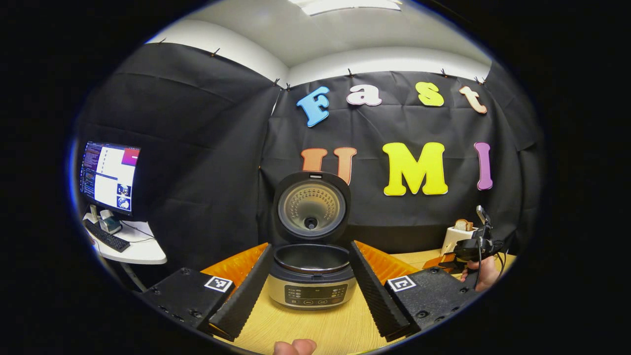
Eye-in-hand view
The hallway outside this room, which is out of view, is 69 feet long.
- How far off is the rice cooker @ (312, 281) from pixel (303, 256)? A rough figure will do. Write numbers in words.
- One hundred ninety-three millimetres.
- Compare the depth of pixel (404, 147) and pixel (382, 93). Which is farther?
- Pixel (382, 93).
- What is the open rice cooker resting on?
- The rice cooker is on a light wooden table.
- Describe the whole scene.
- A wide fisheye view shows two dark gripper jaws on either side of an open rice cooker on a wooden table. Black cloth covers the walls behind it, with colorful letters reading "Fast UMI". A lit monitor and a keyboard sit on a white desk at the left.
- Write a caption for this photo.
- A fisheye view of a gripper reaching toward an open appliance on a wooden table.
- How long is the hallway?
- 69 feet
- What's the depth of the rice cooker @ (312, 281) in this frame? A rough figure will do. Write numbers in words.
- Two hundred twenty-six millimetres.
- Determine whether pixel (303, 256) or pixel (202, 205) is closer to the camera.
- Pixel (303, 256).
